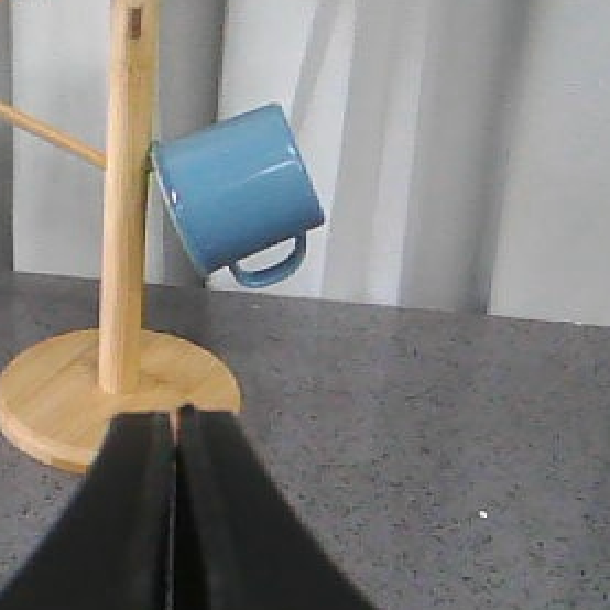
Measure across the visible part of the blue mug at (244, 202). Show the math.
True span: about 6.7 cm
Edges: (175, 227), (308, 181)
Apparent span = sqrt((308 - 175)^2 + (227 - 181)^2) = 141 px
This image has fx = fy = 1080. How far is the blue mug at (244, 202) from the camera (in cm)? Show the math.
Distance = focal length * true span / apparent span = 1080 * 6.7 / 141 = 51.3 cm
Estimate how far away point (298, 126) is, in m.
0.663
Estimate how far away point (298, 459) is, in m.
0.544
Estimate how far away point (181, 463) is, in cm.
10.0
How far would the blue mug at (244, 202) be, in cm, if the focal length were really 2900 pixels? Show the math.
Distance = focal length * true span / apparent span = 2900 * 6.7 / 141 = 137.8 cm
